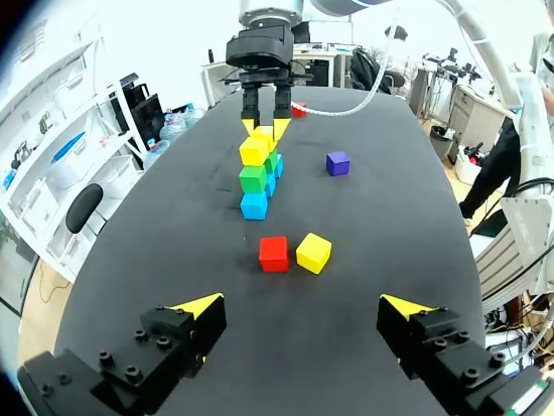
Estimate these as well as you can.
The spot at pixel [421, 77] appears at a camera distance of 175 centimeters.
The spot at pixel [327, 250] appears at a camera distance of 23 centimeters.
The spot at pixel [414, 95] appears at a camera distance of 196 centimeters.
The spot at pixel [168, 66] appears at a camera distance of 187 centimeters.
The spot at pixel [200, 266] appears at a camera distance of 27 centimeters.
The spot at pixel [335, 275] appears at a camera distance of 24 centimeters.
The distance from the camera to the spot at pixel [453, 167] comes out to 147 centimeters.
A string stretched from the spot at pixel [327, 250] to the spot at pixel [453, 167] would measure 208 centimeters.
